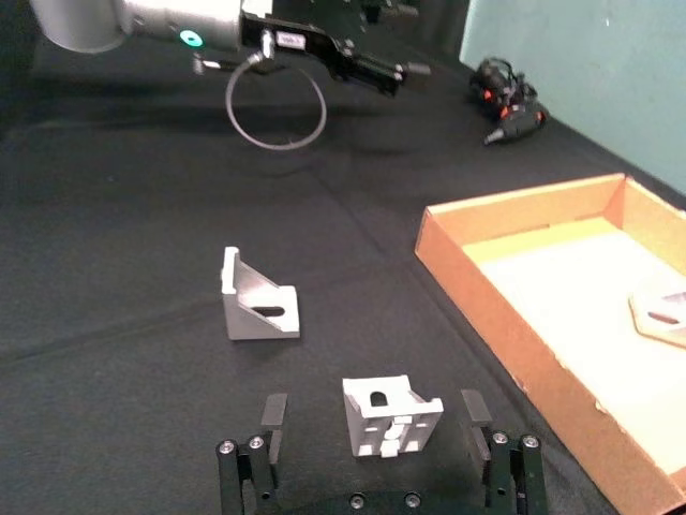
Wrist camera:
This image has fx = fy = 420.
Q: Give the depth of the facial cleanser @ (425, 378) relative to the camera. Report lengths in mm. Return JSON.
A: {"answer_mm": null}
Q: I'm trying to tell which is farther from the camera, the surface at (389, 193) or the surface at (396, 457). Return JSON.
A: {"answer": "surface at (389, 193)"}
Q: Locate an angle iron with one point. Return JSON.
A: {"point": [388, 412]}
